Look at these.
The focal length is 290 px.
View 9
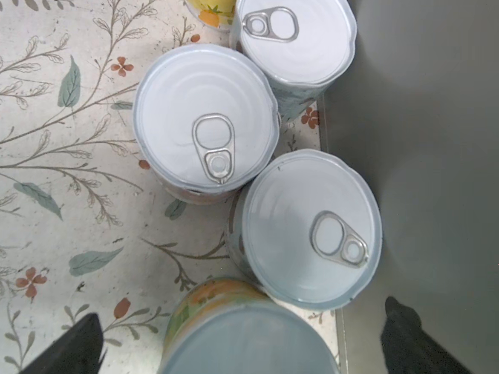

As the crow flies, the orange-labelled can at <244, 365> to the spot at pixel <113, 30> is 21 centimetres.
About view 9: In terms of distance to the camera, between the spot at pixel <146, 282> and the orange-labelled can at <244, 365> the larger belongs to the spot at pixel <146, 282>.
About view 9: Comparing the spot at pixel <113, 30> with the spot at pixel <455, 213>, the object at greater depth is the spot at pixel <113, 30>.
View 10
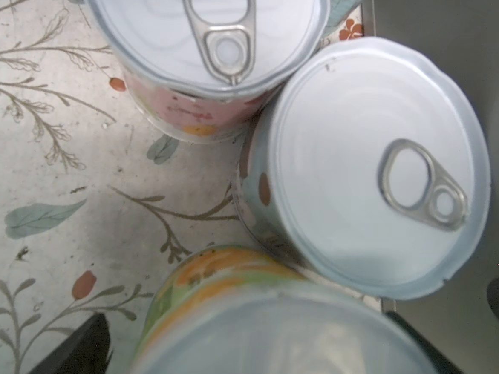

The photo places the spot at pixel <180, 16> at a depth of 8 centimetres.
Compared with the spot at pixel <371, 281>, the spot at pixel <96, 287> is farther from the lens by 4 centimetres.
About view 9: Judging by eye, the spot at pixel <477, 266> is 11 centimetres from the camera.
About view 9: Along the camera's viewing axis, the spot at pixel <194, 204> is 20 centimetres out.
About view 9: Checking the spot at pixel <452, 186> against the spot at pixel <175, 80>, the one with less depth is the spot at pixel <452, 186>.
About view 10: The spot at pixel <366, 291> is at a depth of 8 centimetres.
